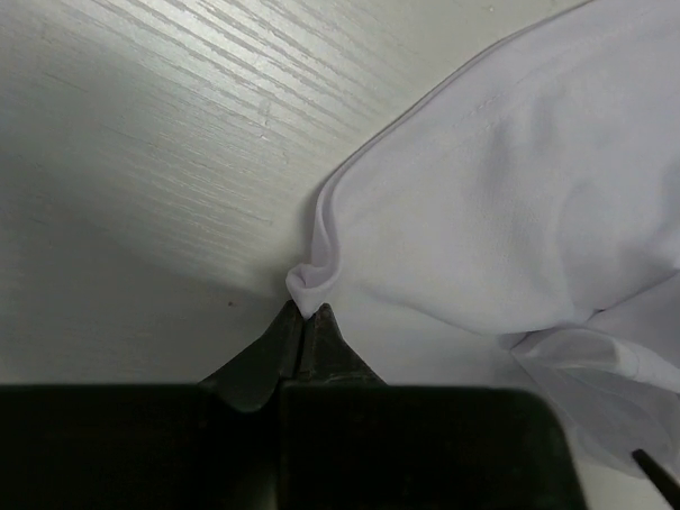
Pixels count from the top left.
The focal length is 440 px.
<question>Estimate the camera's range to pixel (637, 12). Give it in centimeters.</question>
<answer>about 16.9 centimeters</answer>
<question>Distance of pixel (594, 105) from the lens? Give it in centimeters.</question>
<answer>about 17.5 centimeters</answer>
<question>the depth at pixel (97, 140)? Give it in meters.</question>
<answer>about 0.108 meters</answer>
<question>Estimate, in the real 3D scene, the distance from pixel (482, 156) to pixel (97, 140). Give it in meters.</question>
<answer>about 0.123 meters</answer>
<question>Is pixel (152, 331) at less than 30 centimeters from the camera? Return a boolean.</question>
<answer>true</answer>
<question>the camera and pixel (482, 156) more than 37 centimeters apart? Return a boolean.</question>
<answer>false</answer>
